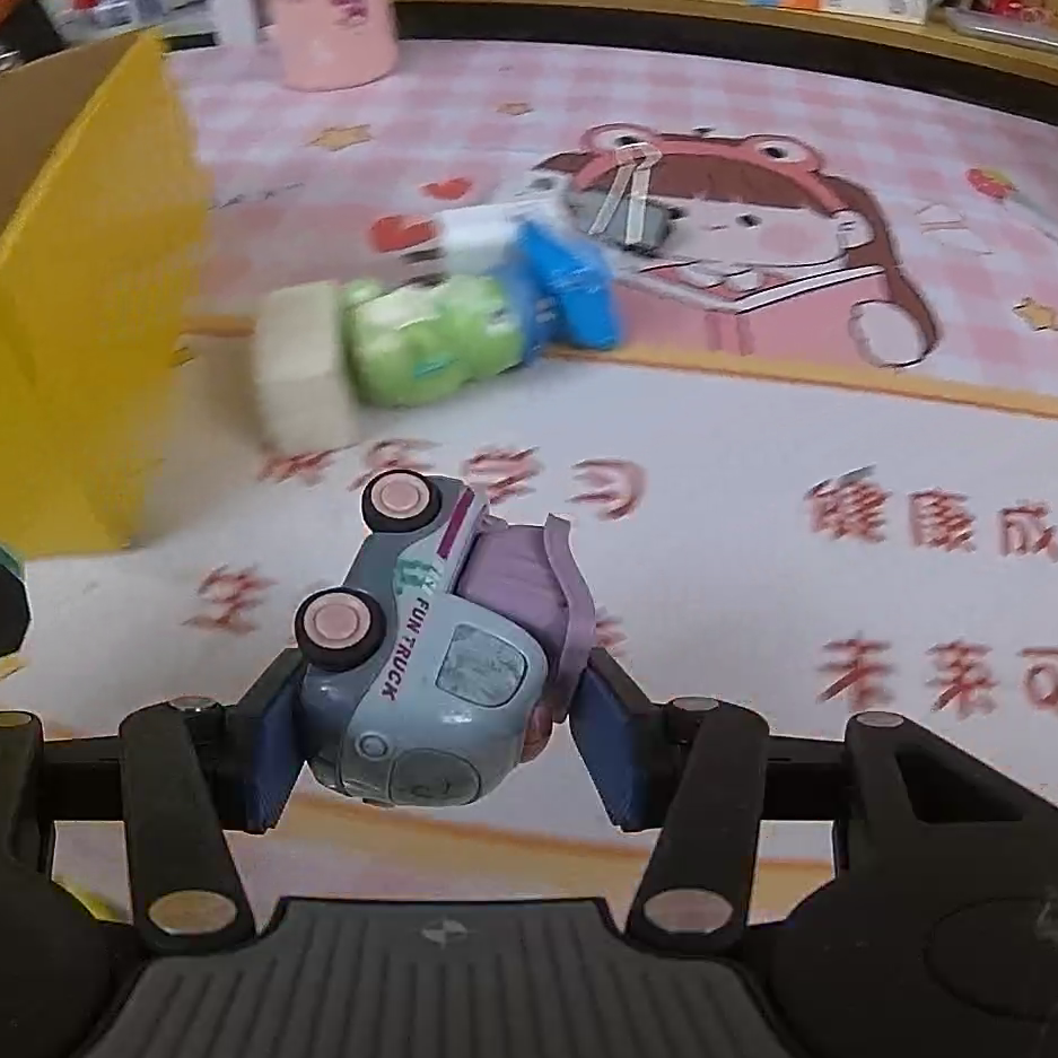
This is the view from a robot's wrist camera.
Would the beige block at (x=303, y=369) be too wide for fingers opened to 2 centimetres?
Answer:
Yes.
i want the beige block at (x=303, y=369) where the grey-blue toy truck at (x=422, y=666) is. how far left/right, up/down and forward/back in camera terms? I need it in centimetres.
Answer:
4.4 to the right, 6.1 down, 16.6 back
The beige block at (x=303, y=369) is fixed in place; which horizontal direction should the blue packet be shifted to reach it?
Answer:
left
When the grey-blue toy truck is moved over to the blue packet, does it end up farther from the camera or closer to it?
Answer:
farther
Looking at the grey-blue toy truck, would the green frog toy have to come closer to the camera or go farther from it to end up there?
Answer:
closer
